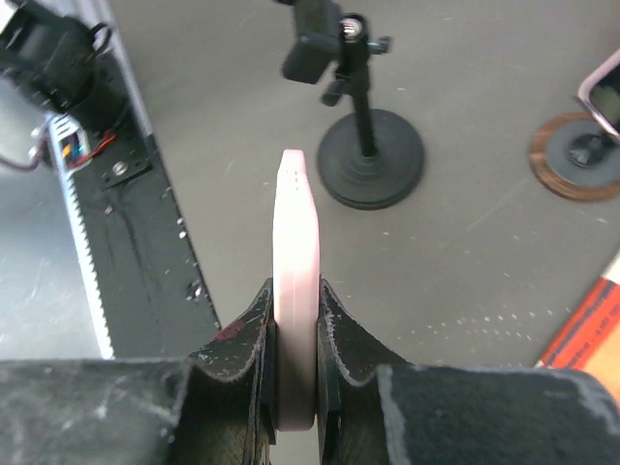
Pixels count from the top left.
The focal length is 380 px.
Prompt: How much distance separates the camera from the surface at 552,54?
a) 26.7 inches b) 9.4 inches c) 5.6 inches d) 15.8 inches
Response: d)

Prompt: How far does the surface at 227,108 lie from the point of view of this shot?
a) 32.9 inches b) 18.1 inches
Response: b)

Prompt: What depth would a depth sensor at the camera report for the surface at 83,74?
a) 15.3 inches b) 30.5 inches
Response: a)

Prompt: how far between the surface at 227,108 and the surface at 426,207
a) 19.6 inches b) 5.5 inches c) 10.4 inches d) 37.2 inches
Response: c)

